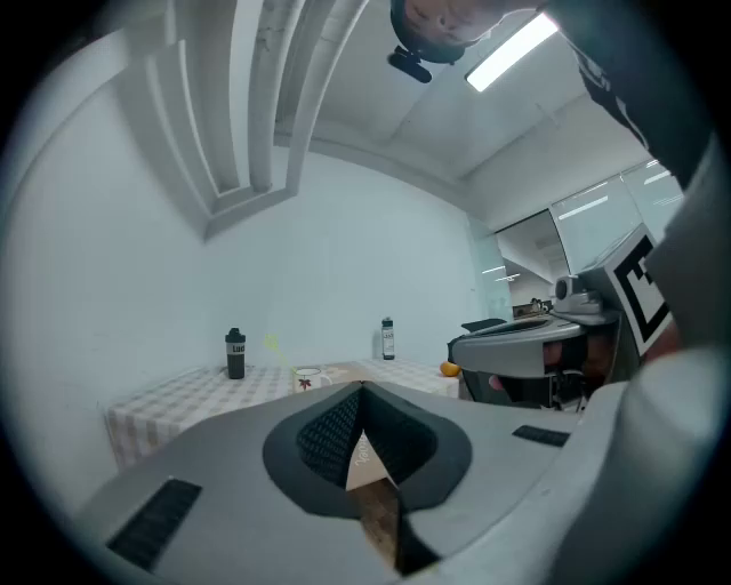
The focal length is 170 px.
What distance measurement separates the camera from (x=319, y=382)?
460 mm

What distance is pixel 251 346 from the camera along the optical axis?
0.80m

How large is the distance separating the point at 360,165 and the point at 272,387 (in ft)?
5.96

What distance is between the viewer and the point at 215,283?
76.8 centimetres

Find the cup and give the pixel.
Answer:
(305, 378)

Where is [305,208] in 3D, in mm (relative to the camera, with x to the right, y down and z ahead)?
(-426, -580, 1092)

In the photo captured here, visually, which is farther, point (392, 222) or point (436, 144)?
point (436, 144)

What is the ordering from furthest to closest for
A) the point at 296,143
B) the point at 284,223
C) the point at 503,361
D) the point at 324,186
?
1. the point at 324,186
2. the point at 284,223
3. the point at 296,143
4. the point at 503,361

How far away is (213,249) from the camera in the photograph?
2.581 ft

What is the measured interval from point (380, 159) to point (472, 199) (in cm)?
187.2

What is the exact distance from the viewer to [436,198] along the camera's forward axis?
1.85 metres

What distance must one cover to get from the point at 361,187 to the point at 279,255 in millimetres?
920

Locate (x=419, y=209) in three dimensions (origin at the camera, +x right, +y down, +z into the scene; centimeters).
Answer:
(54.6, -85.1, 164.2)

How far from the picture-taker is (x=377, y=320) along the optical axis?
115.8cm

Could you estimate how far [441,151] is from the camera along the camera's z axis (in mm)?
2180

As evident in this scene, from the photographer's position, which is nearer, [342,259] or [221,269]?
[221,269]

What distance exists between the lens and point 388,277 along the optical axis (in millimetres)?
1277

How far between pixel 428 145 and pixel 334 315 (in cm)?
287.2
